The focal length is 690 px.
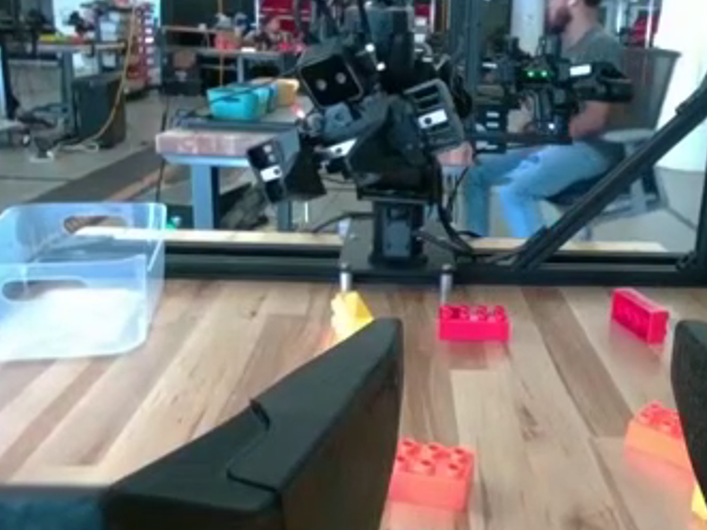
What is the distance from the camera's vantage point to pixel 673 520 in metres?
0.381

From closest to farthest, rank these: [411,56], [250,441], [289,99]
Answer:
[250,441] < [411,56] < [289,99]

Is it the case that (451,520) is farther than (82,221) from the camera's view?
No

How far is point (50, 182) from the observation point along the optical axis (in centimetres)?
457.9

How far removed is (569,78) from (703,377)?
67.89 inches

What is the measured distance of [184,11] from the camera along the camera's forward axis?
15.693 ft

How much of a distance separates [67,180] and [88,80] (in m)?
0.758

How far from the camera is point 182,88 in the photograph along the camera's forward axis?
4925 mm

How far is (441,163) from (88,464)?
37.9cm

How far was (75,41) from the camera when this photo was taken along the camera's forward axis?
4869 millimetres

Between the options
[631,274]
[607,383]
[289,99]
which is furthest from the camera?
[289,99]

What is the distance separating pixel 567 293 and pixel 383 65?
32.3cm

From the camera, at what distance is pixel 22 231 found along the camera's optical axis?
72.4 cm

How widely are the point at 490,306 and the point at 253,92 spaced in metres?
1.539

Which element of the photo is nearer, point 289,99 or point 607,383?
point 607,383

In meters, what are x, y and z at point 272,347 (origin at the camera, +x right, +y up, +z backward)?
(-0.065, -0.069, -0.615)

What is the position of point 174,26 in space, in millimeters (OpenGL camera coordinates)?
(-1159, 1581, -4806)

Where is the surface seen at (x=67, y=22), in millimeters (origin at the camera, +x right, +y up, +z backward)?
(-1879, 1631, -4988)

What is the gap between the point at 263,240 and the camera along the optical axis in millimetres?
845

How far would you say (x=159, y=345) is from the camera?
0.623 metres

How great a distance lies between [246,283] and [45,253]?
0.631 feet

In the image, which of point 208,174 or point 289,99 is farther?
point 289,99

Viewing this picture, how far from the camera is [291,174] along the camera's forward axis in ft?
1.887
